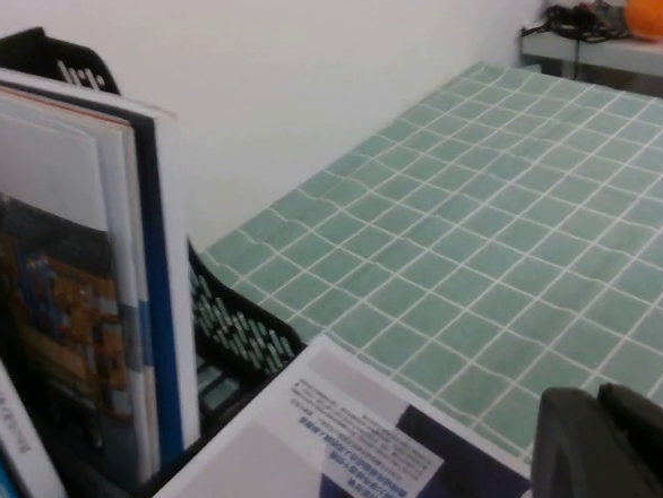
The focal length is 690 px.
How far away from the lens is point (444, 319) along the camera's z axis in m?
0.632

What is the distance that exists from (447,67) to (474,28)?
74mm

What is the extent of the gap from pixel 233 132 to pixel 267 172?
0.073m

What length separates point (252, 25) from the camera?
26.83 inches

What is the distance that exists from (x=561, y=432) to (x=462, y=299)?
22.03 inches

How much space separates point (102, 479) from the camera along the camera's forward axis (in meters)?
0.477

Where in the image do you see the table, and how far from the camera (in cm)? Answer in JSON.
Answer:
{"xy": [506, 267], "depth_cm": 68.2}

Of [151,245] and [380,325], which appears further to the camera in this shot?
[380,325]

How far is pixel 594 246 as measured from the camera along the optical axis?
696mm

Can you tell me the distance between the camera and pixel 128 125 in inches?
13.19

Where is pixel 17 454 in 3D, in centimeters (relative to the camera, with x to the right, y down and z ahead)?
(-17.8, 11.7, 39.1)

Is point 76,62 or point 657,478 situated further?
point 76,62

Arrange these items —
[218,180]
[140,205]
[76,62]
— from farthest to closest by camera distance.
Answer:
[218,180]
[76,62]
[140,205]

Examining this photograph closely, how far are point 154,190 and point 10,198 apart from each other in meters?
0.097

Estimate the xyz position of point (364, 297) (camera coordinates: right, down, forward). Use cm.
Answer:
(3.2, 4.7, 66.6)

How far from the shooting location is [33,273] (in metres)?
0.409

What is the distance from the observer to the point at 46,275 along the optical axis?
1.314 feet

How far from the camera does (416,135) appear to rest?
0.906 meters
